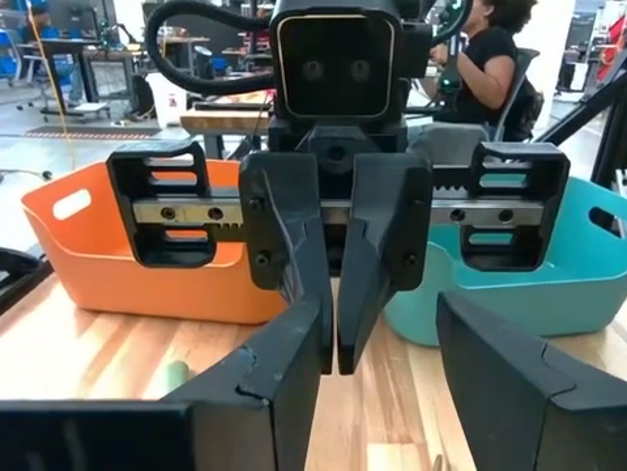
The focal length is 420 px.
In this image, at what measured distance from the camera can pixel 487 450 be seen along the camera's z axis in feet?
0.25

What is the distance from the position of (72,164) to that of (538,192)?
4322 mm

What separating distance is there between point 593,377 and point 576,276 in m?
0.51

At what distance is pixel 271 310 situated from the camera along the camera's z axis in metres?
0.43

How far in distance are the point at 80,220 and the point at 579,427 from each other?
0.54 meters

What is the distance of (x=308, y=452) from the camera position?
0.30 meters

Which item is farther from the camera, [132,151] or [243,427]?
[132,151]

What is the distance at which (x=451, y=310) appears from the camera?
3.57 inches

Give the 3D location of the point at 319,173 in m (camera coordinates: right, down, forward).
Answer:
(0.003, -0.027, 0.182)

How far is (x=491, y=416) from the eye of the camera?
0.240ft

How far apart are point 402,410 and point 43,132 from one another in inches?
218.82

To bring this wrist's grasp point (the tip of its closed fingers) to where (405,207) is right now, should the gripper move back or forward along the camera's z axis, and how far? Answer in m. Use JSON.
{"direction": "forward", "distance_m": 0.053}

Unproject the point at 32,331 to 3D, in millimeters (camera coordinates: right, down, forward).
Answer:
(-276, 94, 433)

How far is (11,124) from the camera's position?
489.3cm

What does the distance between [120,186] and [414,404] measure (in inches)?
10.80

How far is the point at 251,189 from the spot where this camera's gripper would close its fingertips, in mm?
81

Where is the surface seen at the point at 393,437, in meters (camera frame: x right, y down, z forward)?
(0.060, 0.150, 0.310)

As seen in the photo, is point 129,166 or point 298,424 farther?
point 129,166

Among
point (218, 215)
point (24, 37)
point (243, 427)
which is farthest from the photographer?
point (24, 37)

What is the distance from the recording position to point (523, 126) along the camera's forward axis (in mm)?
1759

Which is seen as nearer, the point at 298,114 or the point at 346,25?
the point at 346,25

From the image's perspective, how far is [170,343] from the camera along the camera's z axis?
413mm

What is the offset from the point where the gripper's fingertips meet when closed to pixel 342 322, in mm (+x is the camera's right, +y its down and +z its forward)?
(-9, 7, 20)

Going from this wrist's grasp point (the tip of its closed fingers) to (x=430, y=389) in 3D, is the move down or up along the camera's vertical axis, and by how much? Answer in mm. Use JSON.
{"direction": "down", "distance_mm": 110}

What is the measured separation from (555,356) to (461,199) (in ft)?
0.41

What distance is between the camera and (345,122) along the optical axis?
0.631 feet

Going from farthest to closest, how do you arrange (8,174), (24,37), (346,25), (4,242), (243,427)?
(24,37)
(8,174)
(4,242)
(346,25)
(243,427)
